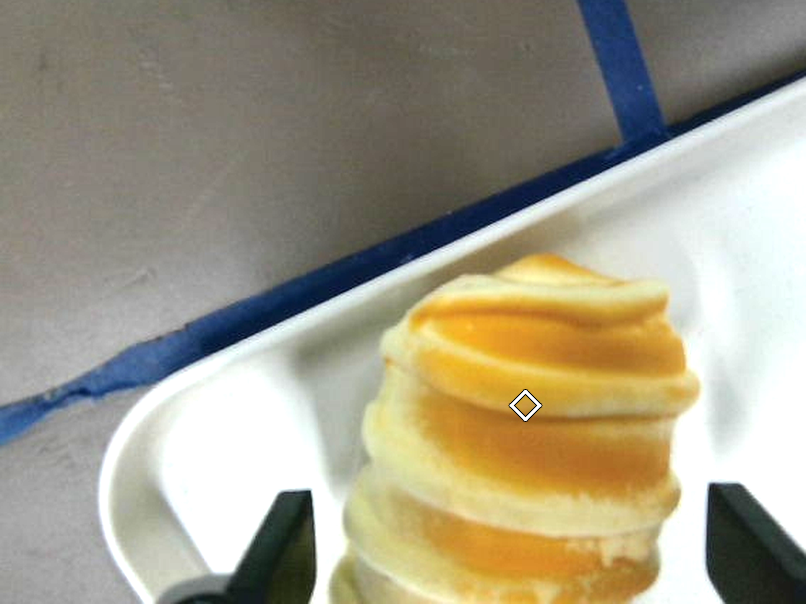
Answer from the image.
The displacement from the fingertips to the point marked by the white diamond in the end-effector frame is zero centimetres right, four centimetres up and four centimetres back.
